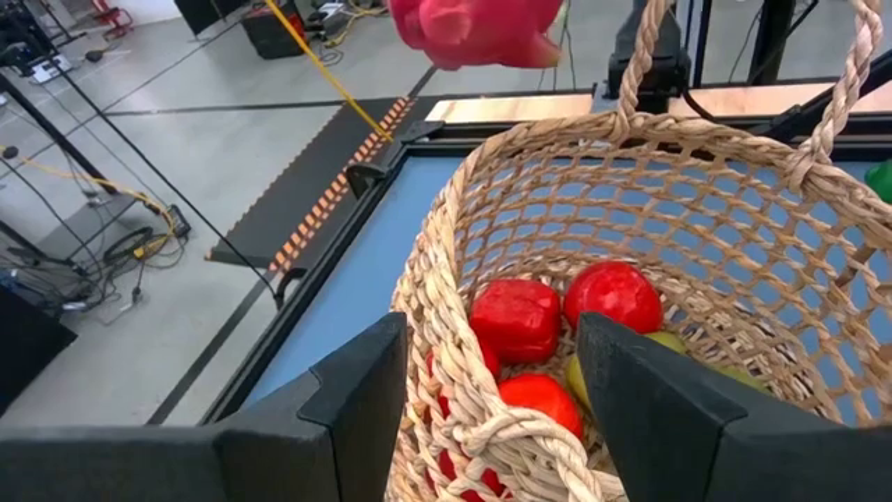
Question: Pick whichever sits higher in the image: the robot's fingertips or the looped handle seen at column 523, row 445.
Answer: The robot's fingertips.

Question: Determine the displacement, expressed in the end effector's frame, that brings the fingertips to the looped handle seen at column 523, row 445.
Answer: 1.8 centimetres to the right, 7.2 centimetres down and 4.0 centimetres forward.

